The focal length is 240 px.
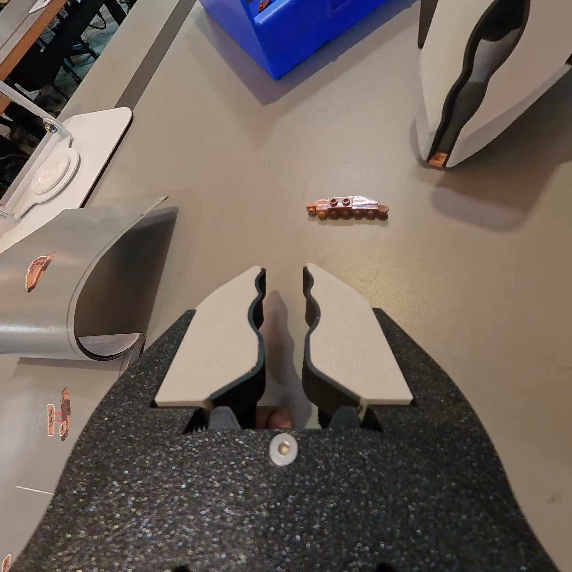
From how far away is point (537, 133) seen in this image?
0.469 feet

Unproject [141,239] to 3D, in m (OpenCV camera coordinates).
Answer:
(-0.135, -0.043, 0.224)

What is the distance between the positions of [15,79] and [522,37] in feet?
6.205

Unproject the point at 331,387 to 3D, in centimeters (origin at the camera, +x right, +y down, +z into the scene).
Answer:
(1.3, 2.8, 6.7)

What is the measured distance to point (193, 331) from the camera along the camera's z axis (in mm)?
84

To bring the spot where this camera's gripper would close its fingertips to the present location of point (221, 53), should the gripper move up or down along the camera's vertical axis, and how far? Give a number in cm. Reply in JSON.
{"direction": "up", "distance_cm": 27.4}

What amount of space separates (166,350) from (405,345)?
0.077 meters

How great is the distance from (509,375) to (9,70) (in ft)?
6.044

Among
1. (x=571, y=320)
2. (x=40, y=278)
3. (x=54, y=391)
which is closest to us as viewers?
(x=571, y=320)

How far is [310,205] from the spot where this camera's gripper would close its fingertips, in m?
0.055

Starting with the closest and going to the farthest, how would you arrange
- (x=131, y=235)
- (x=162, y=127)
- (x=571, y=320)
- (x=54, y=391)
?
1. (x=571, y=320)
2. (x=54, y=391)
3. (x=131, y=235)
4. (x=162, y=127)

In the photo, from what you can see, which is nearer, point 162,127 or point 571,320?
point 571,320

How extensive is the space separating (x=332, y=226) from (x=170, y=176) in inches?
7.16

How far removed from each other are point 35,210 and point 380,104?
40.5 centimetres

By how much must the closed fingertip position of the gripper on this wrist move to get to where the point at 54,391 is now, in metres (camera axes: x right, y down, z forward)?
(-0.179, 0.091, 0.042)

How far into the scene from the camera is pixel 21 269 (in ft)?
0.565

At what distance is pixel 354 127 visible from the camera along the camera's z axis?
0.619 feet

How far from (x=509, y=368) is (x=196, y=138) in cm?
30.9

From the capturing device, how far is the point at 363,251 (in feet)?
0.501

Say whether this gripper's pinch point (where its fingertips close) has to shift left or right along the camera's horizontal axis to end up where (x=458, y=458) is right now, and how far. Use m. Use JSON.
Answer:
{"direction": "right", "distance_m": 0.038}

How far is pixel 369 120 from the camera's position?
0.612 feet

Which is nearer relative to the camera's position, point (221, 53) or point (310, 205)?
point (310, 205)

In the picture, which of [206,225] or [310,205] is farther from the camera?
[206,225]

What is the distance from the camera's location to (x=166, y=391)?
0.065 metres

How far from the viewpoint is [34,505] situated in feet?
0.525

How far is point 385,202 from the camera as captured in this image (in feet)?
0.523

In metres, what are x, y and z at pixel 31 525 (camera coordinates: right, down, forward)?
(-0.165, 0.156, 0.156)
